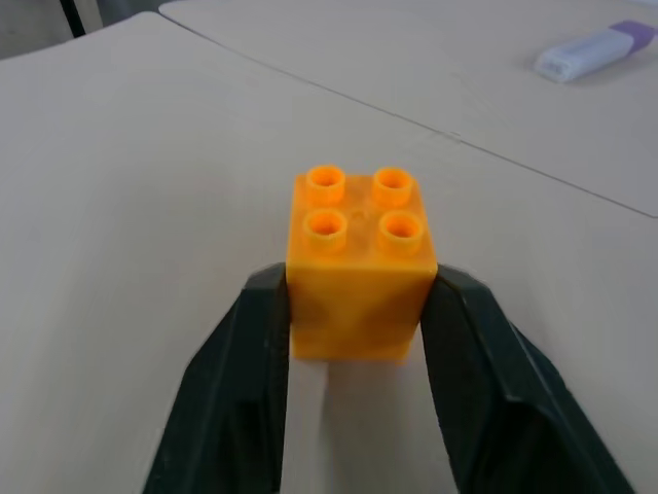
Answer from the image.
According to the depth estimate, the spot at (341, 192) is 9.5 cm from the camera.
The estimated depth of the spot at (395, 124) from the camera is 19.6 cm.
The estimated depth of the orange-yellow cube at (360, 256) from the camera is 8.3 cm.
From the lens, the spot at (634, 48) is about 27.1 cm away.
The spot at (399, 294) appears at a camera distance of 8.7 cm.
